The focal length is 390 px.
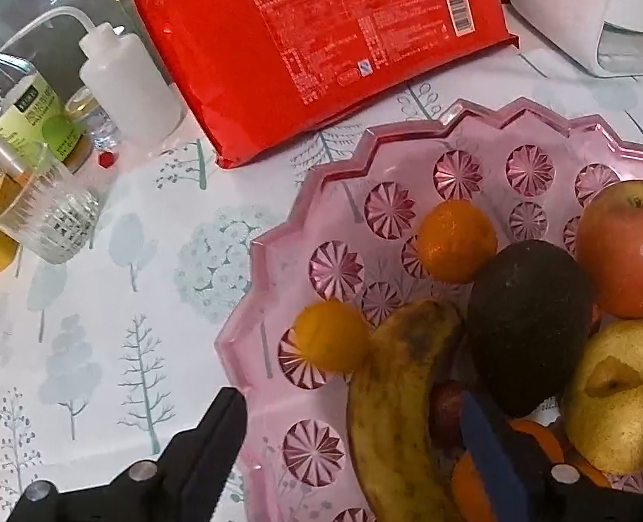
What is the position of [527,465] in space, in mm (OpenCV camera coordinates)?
(46, 45, 69)

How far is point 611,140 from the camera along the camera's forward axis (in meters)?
0.166

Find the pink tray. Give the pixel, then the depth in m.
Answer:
(250, 310), 0.161 m

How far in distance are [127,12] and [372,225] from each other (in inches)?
16.15

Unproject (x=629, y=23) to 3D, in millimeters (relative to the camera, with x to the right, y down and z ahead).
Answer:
(248, -210, 200)

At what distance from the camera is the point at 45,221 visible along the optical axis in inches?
10.52

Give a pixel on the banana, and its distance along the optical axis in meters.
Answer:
(403, 437), 0.132 meters

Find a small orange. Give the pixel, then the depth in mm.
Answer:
[329,336], 145 mm

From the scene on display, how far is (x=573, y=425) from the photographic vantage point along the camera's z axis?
133mm

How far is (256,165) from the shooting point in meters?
0.294

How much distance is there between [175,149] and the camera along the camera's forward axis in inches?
12.98

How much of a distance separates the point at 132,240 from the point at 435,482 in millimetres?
274

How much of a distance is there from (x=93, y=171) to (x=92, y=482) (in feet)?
0.980

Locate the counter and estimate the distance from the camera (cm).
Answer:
[98, 361], 24.3 cm

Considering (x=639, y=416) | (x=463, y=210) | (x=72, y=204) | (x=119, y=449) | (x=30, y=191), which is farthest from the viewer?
(x=72, y=204)

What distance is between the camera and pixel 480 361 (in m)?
0.152

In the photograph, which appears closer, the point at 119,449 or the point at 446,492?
the point at 446,492

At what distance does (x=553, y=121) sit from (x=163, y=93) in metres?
0.320

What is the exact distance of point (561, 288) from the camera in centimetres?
13.4

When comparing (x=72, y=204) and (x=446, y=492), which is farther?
(x=72, y=204)

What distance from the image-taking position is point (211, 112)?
0.247m
